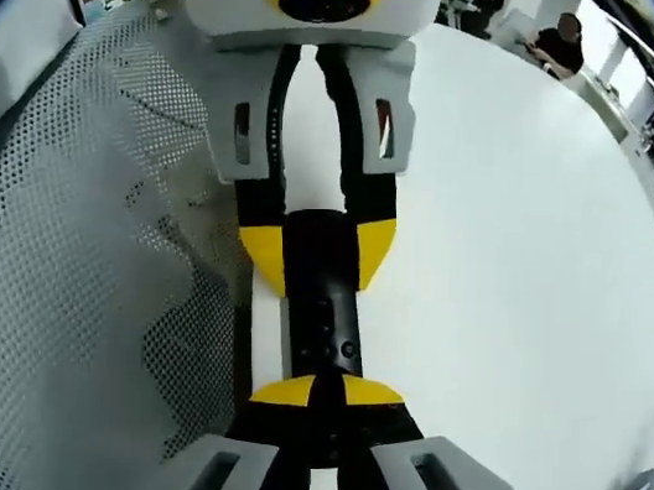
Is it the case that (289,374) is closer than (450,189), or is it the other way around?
(289,374)

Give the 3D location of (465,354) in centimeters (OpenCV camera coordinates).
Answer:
(9.2, 7.2, 14.6)

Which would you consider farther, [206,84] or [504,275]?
[504,275]

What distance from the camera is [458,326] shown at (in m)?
0.15

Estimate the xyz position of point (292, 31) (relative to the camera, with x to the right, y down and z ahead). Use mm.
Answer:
(-12, -77, 71)

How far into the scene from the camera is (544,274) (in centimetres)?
17.4

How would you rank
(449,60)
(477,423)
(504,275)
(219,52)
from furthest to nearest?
(449,60) > (504,275) > (477,423) > (219,52)

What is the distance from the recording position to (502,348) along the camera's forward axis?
0.15 meters

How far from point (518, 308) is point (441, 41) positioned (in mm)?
528

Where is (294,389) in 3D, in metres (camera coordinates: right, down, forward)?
(-0.013, 0.056, 0.091)

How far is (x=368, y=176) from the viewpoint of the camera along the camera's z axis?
0.392 ft

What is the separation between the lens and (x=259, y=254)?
0.442 ft

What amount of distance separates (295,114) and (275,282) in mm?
167

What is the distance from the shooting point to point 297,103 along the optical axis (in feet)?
0.77

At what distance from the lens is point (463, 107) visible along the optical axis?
0.861ft

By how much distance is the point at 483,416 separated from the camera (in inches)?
4.99

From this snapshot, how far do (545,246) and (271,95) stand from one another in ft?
0.84

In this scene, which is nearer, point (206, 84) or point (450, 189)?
point (206, 84)

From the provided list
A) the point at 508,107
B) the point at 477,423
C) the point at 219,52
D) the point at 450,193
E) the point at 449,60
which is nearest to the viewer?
the point at 219,52

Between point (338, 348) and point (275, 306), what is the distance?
46mm

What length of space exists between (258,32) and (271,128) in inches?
1.81

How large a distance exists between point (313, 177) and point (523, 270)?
0.19 m

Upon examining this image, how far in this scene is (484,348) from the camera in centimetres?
14.8
